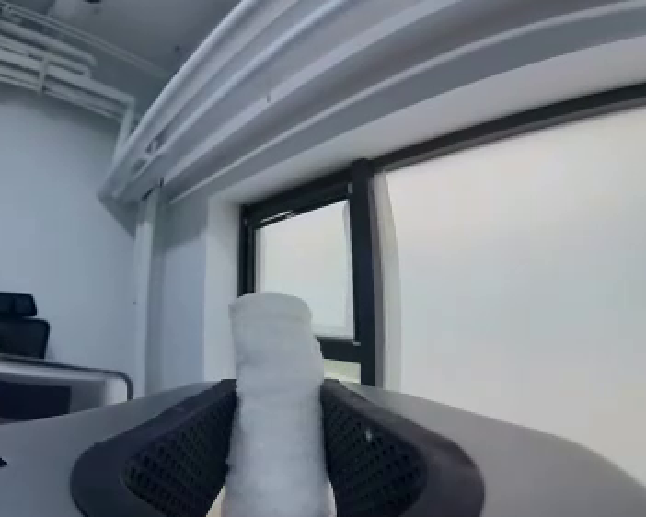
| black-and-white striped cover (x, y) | black-and-white striped cover not found |
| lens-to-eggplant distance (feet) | eggplant not found |
